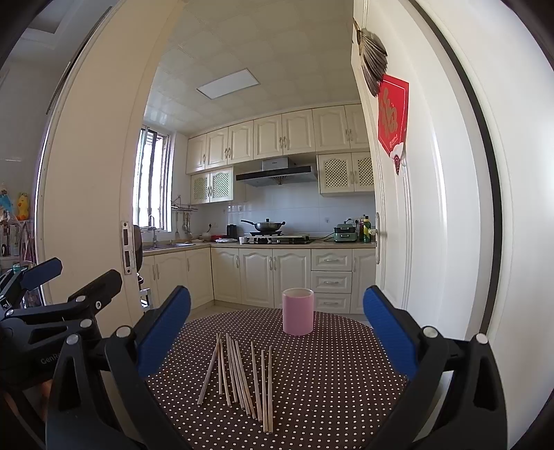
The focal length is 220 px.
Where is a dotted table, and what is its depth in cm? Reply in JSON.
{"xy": [329, 381], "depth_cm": 27.6}
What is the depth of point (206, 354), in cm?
36.4
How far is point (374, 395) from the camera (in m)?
0.222
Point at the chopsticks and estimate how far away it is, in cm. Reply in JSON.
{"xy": [239, 374], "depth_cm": 30.3}
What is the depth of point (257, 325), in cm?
51.4
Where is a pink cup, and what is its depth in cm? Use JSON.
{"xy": [298, 312], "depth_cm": 47.7}
